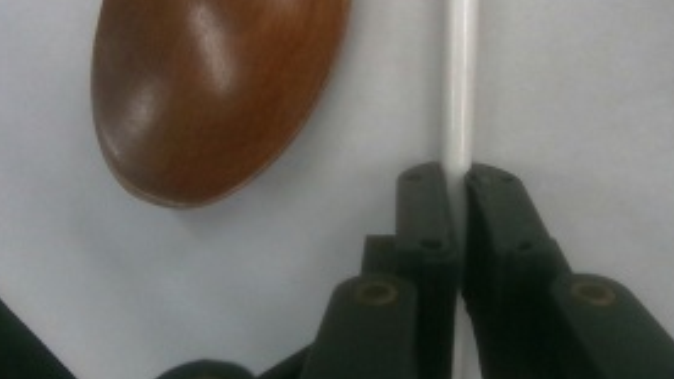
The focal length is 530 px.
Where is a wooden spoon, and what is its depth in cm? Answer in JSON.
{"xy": [221, 33], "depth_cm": 8.8}
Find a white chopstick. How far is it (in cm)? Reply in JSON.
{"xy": [460, 23], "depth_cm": 10.2}
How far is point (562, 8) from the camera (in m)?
0.10
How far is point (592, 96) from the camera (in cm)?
10.6
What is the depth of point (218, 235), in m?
0.11
